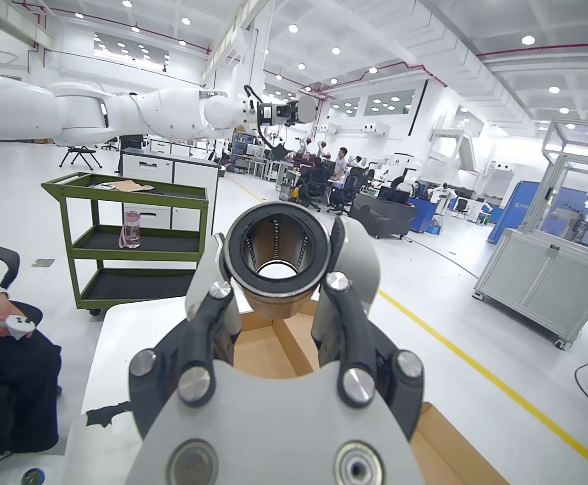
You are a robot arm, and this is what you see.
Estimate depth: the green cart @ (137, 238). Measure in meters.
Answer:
1.24 metres
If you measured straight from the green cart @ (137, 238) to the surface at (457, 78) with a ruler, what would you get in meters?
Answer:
4.85 metres
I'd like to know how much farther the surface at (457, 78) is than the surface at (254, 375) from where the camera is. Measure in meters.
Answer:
2.76 metres
